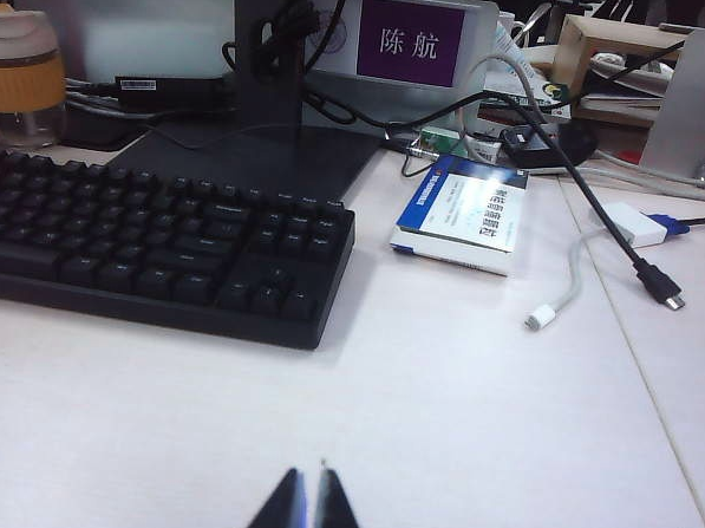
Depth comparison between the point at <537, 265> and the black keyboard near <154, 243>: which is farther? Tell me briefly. The point at <537, 265> is farther.
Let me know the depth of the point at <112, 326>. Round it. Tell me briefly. 0.34 m or so.
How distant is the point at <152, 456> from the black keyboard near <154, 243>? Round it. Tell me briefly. Around 0.15 m, point to point.
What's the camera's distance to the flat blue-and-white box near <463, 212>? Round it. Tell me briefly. Estimated at 0.46 m.
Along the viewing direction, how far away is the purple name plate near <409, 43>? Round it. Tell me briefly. Around 0.60 m.
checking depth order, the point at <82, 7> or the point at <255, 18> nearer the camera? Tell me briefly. The point at <255, 18> is closer.
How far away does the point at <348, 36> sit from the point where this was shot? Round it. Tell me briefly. Roughly 0.61 m from the viewpoint.
